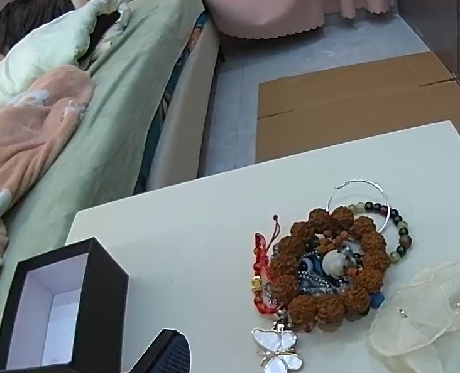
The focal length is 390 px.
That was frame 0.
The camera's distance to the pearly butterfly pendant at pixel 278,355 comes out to 23.5 centimeters.
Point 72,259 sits 32.4 centimeters from the camera.
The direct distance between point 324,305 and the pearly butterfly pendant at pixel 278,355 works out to 4.9 centimeters.
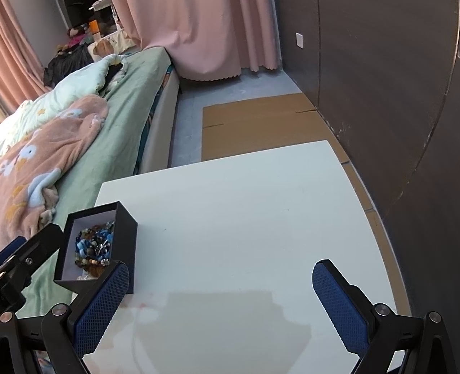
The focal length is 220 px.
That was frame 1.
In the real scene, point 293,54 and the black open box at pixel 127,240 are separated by 145.6 centimeters, point to point.
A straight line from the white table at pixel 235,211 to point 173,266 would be 10.9 centimeters long.
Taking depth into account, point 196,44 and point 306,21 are 72.3 centimeters apart.
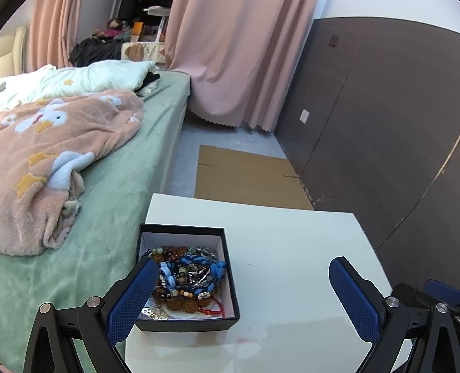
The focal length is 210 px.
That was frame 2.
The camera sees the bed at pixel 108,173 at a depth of 35.2 centimeters.
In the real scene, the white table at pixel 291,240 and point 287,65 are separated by 146.1 centimeters, point to point.
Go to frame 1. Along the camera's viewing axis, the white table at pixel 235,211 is 30.0 centimeters out.
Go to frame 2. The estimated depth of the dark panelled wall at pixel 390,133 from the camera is 60.6 centimeters.
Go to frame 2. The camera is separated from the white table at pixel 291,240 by 32.4 centimeters.
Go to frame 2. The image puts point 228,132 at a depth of 161.7 centimeters.
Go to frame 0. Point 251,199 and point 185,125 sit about 63.7 centimeters from each other.
